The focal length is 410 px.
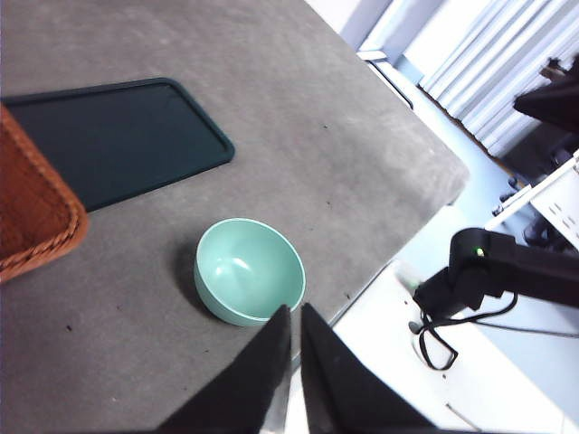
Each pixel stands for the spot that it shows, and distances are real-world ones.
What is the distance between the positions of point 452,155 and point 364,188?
391 millimetres

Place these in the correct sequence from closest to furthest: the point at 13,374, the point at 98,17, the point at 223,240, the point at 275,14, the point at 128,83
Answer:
the point at 13,374 → the point at 223,240 → the point at 128,83 → the point at 98,17 → the point at 275,14

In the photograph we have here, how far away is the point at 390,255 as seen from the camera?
636 millimetres

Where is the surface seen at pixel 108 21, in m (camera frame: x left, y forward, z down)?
(0.286, 0.626, -0.298)

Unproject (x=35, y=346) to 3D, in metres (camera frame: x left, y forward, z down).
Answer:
(0.209, 0.330, 0.104)

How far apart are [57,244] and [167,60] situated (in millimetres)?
416

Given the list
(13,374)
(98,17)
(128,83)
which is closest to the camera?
(13,374)

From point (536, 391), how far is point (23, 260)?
0.674 metres

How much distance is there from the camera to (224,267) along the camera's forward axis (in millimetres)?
461

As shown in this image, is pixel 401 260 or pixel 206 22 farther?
pixel 206 22

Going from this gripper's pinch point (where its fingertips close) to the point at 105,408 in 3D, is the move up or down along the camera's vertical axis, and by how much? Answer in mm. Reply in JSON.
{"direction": "down", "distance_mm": 123}

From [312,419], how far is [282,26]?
959mm

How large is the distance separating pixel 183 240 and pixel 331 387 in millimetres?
407

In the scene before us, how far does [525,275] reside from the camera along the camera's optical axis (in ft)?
1.634

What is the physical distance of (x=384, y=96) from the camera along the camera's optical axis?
3.246 feet

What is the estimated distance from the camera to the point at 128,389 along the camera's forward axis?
0.345m

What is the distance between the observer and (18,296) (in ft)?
1.133

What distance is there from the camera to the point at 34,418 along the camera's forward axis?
0.991 feet

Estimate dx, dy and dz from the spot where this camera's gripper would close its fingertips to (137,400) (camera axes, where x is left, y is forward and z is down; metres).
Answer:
(0.133, 0.220, 0.123)

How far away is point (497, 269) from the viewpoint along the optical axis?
505 millimetres

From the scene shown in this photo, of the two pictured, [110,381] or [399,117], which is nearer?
[110,381]

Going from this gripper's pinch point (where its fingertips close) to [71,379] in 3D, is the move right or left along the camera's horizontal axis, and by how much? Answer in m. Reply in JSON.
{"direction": "left", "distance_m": 0.180}

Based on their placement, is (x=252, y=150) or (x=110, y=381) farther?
(x=252, y=150)

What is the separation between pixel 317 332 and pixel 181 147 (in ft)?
1.579

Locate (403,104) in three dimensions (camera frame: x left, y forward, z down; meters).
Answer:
(-0.266, 1.017, -0.279)

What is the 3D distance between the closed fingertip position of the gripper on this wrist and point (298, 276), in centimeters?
32.6

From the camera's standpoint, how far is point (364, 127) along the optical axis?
2.764 feet
